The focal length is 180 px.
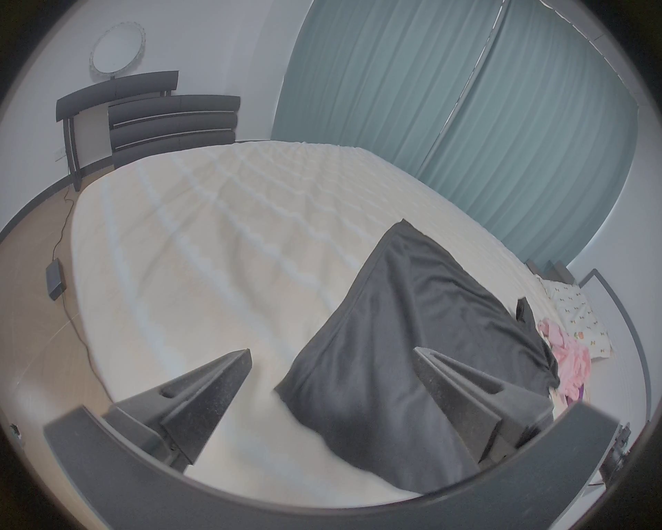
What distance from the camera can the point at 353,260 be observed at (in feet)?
0.81

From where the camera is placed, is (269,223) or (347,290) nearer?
(347,290)

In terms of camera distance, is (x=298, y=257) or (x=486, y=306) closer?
(x=298, y=257)

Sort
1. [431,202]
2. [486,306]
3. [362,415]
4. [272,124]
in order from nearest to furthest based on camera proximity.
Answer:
[362,415], [486,306], [431,202], [272,124]

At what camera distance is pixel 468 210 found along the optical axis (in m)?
1.21

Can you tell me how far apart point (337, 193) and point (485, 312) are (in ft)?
1.32

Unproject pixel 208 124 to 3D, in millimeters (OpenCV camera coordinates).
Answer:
(-1114, -1284, 1173)

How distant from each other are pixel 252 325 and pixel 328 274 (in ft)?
0.35

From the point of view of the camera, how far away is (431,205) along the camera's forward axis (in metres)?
0.66

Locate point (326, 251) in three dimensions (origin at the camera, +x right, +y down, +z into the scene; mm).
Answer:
(-5, -18, 240)

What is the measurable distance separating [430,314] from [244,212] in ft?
0.97

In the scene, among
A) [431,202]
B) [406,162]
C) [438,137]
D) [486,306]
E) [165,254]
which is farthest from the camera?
[406,162]

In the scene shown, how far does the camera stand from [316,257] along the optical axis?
22.6 centimetres

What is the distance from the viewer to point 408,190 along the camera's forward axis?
2.251 feet

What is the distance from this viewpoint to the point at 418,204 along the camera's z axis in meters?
0.60

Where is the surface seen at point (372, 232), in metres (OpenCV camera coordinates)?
(0.078, -0.059, 0.321)

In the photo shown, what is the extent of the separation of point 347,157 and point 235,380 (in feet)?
2.83

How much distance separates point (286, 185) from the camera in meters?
0.34

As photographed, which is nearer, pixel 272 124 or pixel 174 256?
pixel 174 256

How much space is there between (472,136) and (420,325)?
1577 mm

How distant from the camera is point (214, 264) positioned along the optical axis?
165 millimetres

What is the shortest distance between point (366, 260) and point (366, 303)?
0.254 ft

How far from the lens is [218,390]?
2.42 inches
